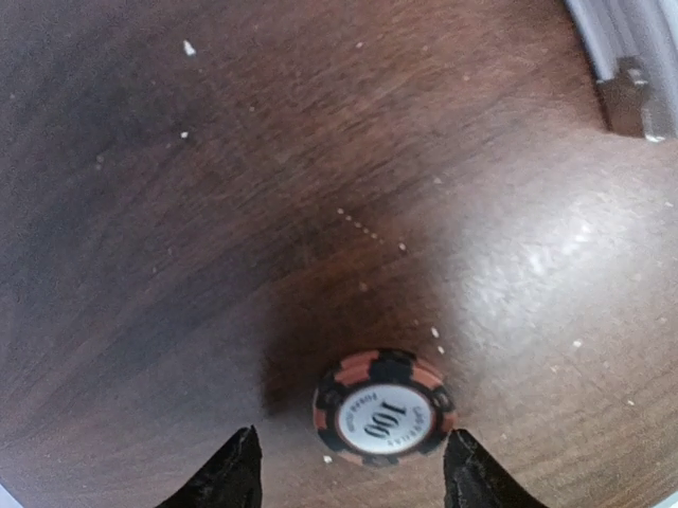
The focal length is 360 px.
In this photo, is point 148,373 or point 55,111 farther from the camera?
point 148,373

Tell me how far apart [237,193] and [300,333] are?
0.129ft

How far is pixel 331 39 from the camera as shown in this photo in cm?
6.8

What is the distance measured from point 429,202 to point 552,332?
0.052 meters

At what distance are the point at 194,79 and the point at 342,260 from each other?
5.7 centimetres

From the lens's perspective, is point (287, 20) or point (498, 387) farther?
point (498, 387)

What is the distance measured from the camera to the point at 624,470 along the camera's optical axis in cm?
11.0

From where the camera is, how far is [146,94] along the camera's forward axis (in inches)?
2.88

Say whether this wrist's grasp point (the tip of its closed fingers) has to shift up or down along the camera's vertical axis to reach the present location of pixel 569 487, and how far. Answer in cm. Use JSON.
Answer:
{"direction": "down", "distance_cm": 4.3}

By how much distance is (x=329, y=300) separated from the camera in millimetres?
88

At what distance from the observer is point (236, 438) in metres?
0.083

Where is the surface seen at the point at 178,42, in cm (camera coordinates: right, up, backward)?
(-4.1, 5.4, -6.9)

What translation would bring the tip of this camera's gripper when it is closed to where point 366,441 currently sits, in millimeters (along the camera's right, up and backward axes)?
(4, 2, -2)

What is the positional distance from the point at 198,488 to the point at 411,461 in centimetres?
7.3

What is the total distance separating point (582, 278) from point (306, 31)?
3.66 inches

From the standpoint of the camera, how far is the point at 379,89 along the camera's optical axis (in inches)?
2.81

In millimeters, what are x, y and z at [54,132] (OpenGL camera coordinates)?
(-88, 39, -76)

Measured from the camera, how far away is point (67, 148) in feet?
0.256

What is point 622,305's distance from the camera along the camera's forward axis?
0.278 feet

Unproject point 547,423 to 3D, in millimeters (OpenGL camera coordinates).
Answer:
(67, -54, -100)

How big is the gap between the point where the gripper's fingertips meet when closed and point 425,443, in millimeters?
22

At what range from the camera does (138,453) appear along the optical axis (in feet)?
0.384

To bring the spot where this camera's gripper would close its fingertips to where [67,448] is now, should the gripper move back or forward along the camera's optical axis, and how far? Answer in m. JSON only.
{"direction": "forward", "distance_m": 0.032}
